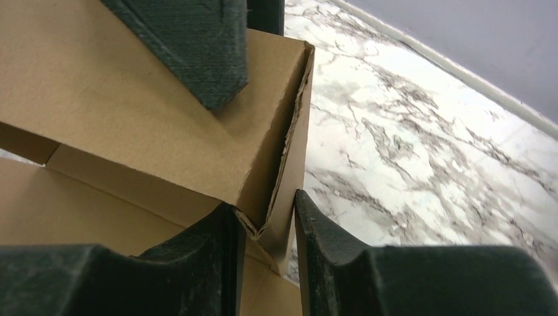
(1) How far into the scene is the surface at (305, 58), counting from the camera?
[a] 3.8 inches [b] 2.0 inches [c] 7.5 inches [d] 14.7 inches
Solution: a
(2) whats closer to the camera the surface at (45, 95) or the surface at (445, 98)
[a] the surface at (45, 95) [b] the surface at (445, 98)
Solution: a
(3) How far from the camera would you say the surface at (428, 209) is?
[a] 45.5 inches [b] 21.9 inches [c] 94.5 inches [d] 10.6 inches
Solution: d
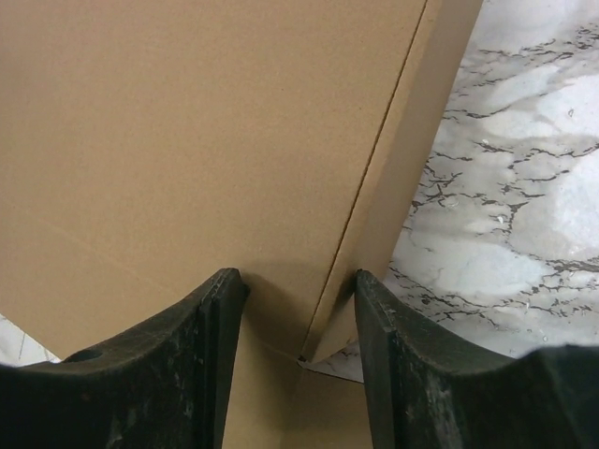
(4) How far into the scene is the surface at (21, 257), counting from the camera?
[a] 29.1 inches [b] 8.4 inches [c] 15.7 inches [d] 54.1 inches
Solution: b
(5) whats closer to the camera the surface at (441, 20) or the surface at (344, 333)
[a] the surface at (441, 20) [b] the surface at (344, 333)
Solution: a
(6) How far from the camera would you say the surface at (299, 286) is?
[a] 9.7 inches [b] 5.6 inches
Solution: b
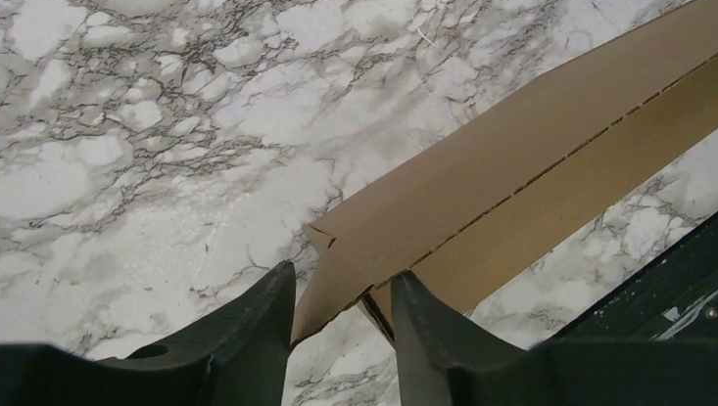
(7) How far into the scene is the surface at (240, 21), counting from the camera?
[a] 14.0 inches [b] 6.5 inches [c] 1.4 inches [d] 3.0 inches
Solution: a
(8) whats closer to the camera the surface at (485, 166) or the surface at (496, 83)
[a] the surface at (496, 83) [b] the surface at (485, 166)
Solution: b
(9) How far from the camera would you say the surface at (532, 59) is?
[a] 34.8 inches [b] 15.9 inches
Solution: b
